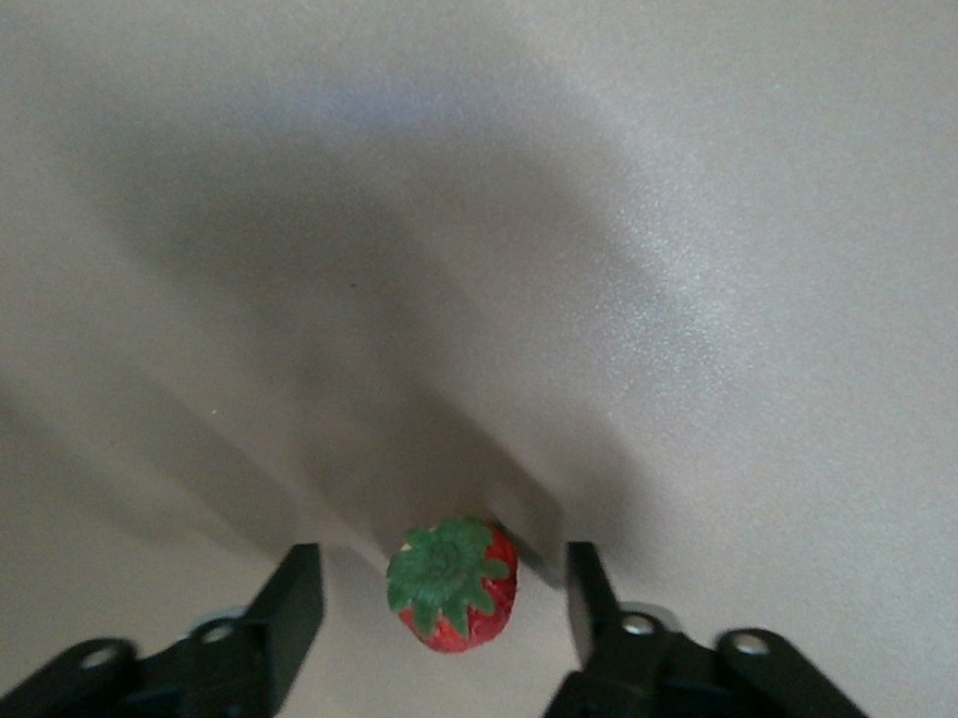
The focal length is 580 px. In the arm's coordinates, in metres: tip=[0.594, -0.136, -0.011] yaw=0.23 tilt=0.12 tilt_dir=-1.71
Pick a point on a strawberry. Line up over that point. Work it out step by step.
Strawberry: at (451, 576)
Going straight down, the gripper lands at: (444, 572)
Error right in the picture ≈ 0.005 m
Error up in the picture ≈ 0.016 m
Picture right, in the arm's axes = (cos(yaw), sin(yaw)) = (cos(0.23), sin(0.23)) = (0.974, 0.228)
Picture up, in the arm's axes = (-sin(yaw), cos(yaw)) = (-0.228, 0.974)
Move = error right * picture right + error up * picture up = 0.005 * (0.974, 0.228) + 0.016 * (-0.228, 0.974) = (0.001, 0.017) m
New position = tip + move = (0.594, -0.136) + (0.001, 0.017) = (0.595, -0.119) m
Distance to move = sqrt(0.001^2 + 0.017^2) = 0.017 m
Lined up already (within 0.02 m)? 0.017 < 0.02, so yes
